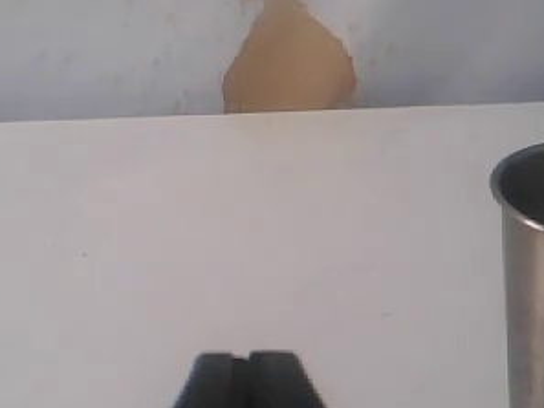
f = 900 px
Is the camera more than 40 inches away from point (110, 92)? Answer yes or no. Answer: no
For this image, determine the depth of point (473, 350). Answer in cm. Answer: The range from the camera to point (473, 350) is 45.6 centimetres.
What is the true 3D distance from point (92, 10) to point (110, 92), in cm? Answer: A string stretched from point (92, 10) to point (110, 92) would measure 7.4 centimetres.
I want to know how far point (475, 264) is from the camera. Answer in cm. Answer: The estimated depth of point (475, 264) from the camera is 52.7 centimetres.
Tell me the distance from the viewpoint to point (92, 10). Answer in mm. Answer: Relative to the camera, point (92, 10) sits at a depth of 736 millimetres.
